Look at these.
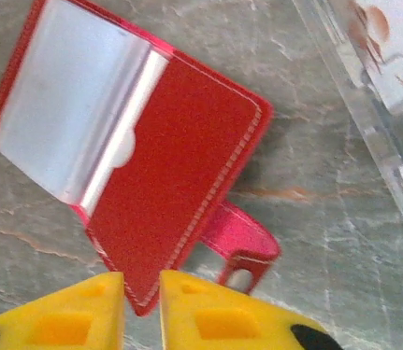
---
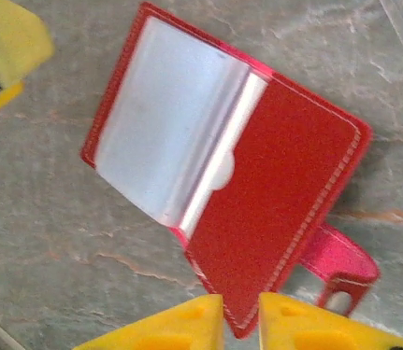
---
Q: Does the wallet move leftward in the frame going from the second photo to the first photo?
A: yes
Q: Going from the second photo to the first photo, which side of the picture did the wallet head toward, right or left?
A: left
